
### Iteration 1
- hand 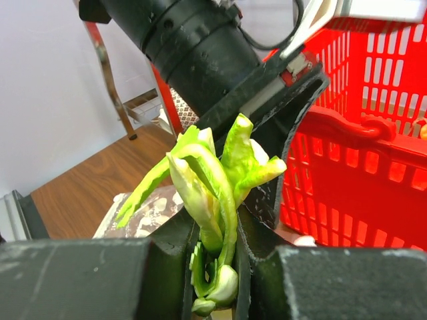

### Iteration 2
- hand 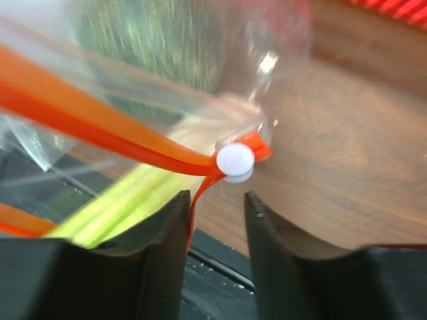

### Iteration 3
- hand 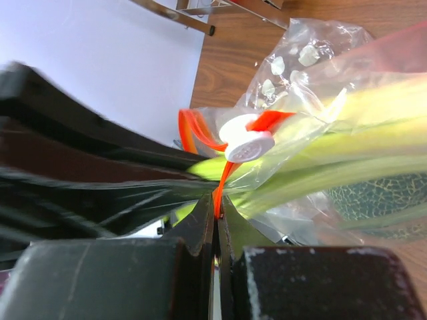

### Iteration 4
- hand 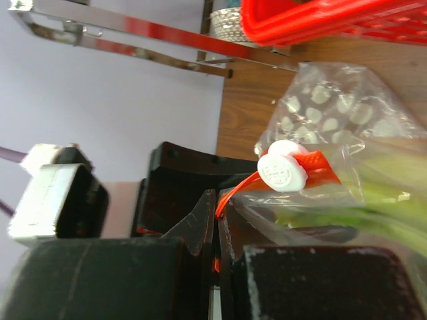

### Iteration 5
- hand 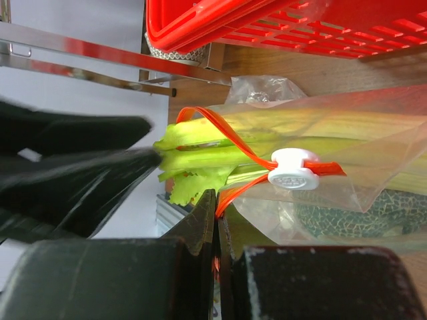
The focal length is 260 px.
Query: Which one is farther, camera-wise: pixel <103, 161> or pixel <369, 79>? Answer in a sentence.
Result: When pixel <103, 161> and pixel <369, 79> are compared by camera distance, the farther is pixel <369, 79>.
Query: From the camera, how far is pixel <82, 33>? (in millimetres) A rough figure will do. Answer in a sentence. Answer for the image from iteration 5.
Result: From the lens, pixel <82, 33> is about 594 mm away.
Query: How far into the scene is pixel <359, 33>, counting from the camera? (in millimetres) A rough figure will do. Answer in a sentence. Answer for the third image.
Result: Pixel <359, 33> sits 318 mm from the camera.
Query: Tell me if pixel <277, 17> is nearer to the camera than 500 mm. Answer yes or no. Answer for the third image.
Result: Yes.
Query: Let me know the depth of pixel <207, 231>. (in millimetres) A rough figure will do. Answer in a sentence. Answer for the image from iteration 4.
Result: Measured from the camera, pixel <207, 231> is 88 mm away.
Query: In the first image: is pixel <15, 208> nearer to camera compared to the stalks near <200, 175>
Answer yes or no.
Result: No.
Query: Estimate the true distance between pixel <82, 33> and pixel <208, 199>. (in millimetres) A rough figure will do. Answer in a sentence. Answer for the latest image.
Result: The real-world distance between pixel <82, 33> and pixel <208, 199> is approximately 643 mm.
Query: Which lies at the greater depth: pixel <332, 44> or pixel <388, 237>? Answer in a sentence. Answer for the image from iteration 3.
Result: From the camera's viewpoint, the farther of pixel <332, 44> and pixel <388, 237> is pixel <332, 44>.
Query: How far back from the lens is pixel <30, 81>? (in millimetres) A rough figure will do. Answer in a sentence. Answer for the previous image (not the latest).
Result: The distance from the camera to pixel <30, 81> comes out to 539 mm.
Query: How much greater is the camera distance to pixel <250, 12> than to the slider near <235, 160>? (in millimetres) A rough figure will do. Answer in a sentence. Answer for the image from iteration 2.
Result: Compared with the slider near <235, 160>, pixel <250, 12> is farther from the lens by 172 mm.
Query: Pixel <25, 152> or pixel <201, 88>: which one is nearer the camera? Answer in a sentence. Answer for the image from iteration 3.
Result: Of pixel <201, 88> and pixel <25, 152>, the one nearer the lens is pixel <25, 152>.
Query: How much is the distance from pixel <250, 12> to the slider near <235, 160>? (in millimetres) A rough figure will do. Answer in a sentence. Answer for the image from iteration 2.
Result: The straight-line distance between pixel <250, 12> and the slider near <235, 160> is 241 mm.
